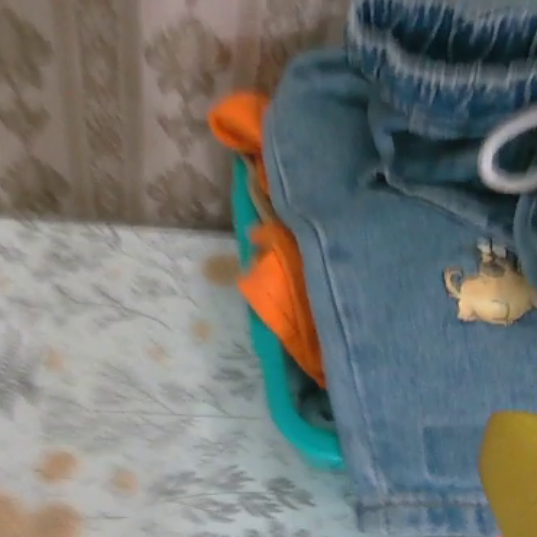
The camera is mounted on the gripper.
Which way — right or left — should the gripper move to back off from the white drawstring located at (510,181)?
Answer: left
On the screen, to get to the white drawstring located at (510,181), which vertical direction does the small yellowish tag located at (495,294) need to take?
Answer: up
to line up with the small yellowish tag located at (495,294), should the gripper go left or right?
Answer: right
